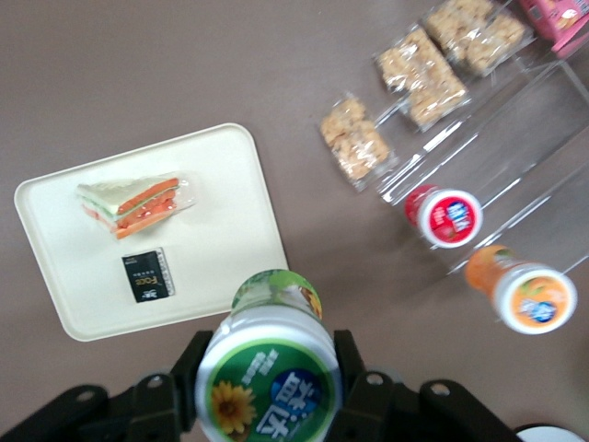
The tray near x=219, y=241 is roughly 11in across.
